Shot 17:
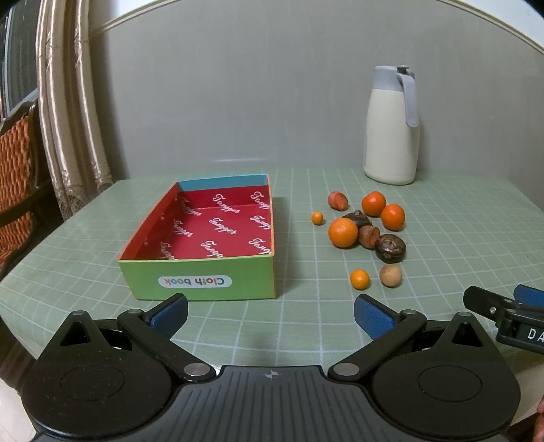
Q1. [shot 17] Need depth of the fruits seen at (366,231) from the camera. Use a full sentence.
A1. The distance from the camera to the fruits seen at (366,231) is 31 centimeters.

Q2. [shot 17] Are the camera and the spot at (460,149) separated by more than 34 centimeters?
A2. Yes

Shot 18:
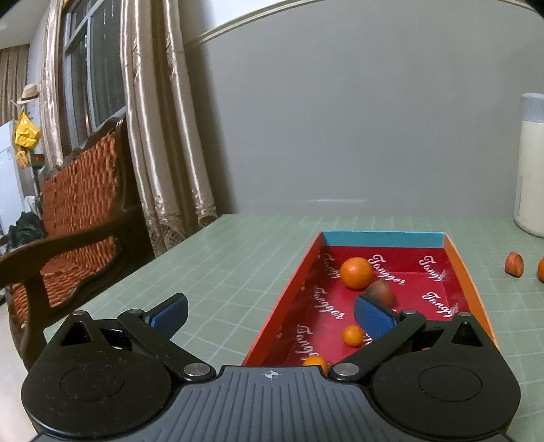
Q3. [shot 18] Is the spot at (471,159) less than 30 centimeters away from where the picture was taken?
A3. No

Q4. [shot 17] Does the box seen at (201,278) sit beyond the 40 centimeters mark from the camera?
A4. No

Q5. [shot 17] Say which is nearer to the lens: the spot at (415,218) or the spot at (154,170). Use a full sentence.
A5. In the comparison between the spot at (415,218) and the spot at (154,170), the closer to the camera is the spot at (415,218).

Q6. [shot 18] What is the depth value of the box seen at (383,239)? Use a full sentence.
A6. The scene depth at the box seen at (383,239) is 29 centimeters.

